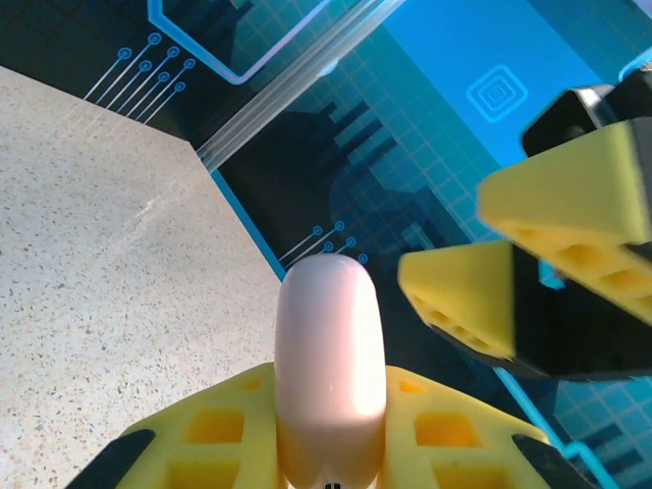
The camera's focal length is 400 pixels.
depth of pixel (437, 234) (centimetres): 68
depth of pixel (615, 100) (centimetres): 17
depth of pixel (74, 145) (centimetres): 45
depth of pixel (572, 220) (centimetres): 10
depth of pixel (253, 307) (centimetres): 55
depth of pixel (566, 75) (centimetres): 62
